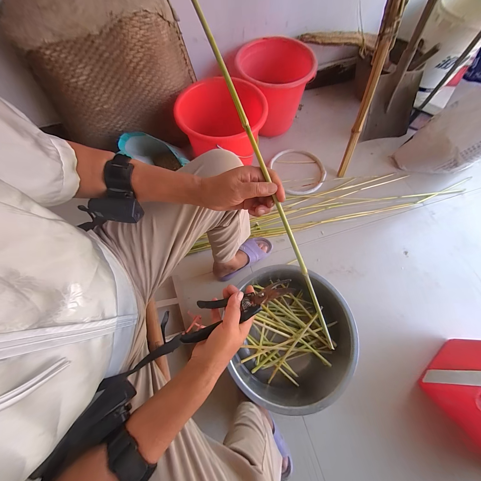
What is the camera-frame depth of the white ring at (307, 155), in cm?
96.6
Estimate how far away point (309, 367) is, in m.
0.58
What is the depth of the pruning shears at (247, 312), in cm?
33.5
